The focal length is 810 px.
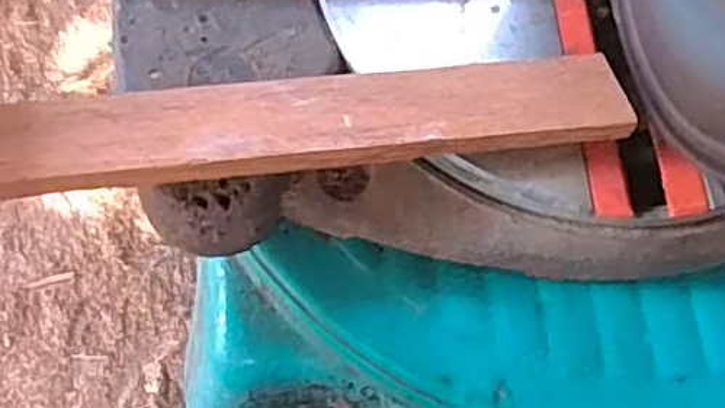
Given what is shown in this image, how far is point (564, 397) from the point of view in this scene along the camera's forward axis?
31.6 cm

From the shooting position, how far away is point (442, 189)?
0.993ft

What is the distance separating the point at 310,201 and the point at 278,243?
2.6cm

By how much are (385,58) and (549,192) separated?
79 mm

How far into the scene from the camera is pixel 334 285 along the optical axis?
0.325 metres

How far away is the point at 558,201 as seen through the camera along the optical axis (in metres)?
0.295

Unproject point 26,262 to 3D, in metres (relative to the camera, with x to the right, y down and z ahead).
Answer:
(-0.320, 0.055, 0.765)

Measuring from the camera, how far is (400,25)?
31.4cm

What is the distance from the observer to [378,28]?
313 mm

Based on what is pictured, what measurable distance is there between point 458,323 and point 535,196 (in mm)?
58

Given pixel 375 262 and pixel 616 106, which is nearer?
pixel 616 106

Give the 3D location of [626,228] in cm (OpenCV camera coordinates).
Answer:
(9.5, 0.9, 30.1)

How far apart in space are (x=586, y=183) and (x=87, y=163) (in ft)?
0.567

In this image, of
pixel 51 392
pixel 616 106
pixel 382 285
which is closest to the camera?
pixel 616 106

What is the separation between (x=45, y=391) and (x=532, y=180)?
22.55 inches

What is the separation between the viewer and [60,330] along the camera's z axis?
29.16 inches

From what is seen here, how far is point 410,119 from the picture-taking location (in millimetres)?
277

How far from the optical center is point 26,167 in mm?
251

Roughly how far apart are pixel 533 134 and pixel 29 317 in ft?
1.982

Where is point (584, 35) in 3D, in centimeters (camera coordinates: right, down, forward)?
(8.7, -6.6, 32.0)

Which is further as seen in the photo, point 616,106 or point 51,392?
point 51,392

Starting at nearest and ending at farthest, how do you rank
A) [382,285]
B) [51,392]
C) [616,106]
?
[616,106], [382,285], [51,392]

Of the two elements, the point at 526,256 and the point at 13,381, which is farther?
the point at 13,381
